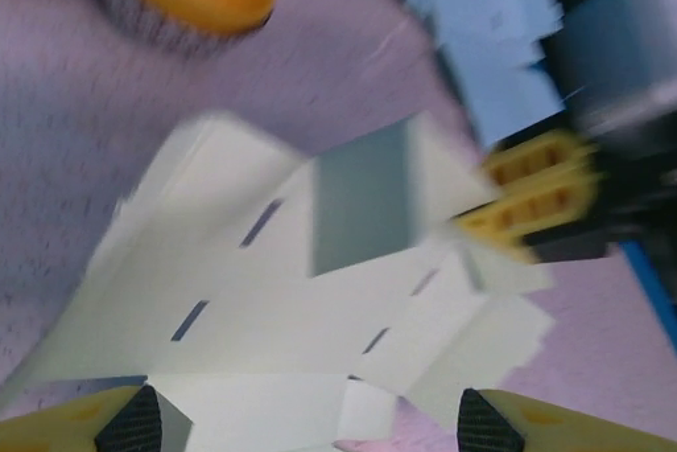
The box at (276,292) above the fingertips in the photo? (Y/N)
Y

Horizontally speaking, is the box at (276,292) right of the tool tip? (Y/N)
N

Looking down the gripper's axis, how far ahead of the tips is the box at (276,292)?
Approximately 11 cm

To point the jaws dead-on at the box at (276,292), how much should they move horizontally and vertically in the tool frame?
1 cm left / 5 cm down

